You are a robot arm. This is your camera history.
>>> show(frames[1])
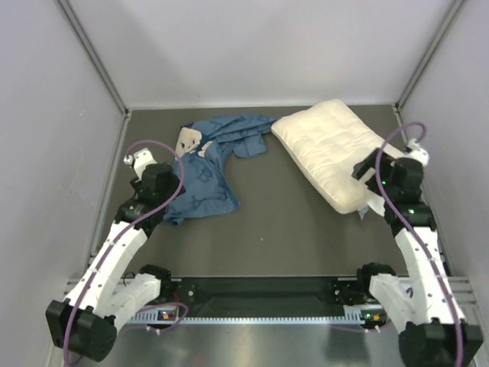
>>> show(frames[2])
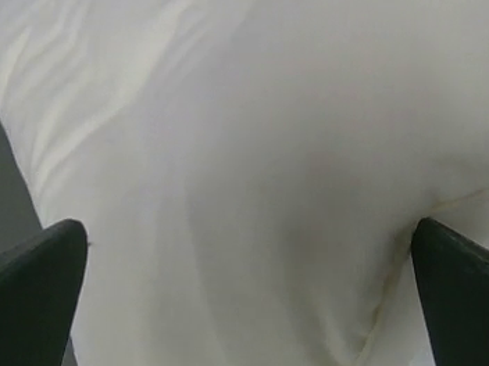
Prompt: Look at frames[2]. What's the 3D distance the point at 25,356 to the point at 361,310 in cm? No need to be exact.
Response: About 9 cm.

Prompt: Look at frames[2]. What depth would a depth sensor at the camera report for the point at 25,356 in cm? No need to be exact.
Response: About 11 cm.

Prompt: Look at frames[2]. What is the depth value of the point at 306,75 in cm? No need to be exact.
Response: About 18 cm.

